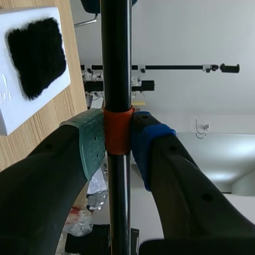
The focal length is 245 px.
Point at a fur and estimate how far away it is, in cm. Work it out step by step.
Location: (36, 57)
Edge pixels: (28, 23), (49, 85)
Size in pixels = √((49 - 28)² + (85 - 23)²) = 65 px
Physical size ≈ 7.2 cm
Distance from the camera = focal length · physical size / size in pixels = 245 · 7.2 / 65 = 27.1 cm
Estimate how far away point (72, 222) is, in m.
1.864
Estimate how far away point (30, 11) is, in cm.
26.7
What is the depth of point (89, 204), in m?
2.060
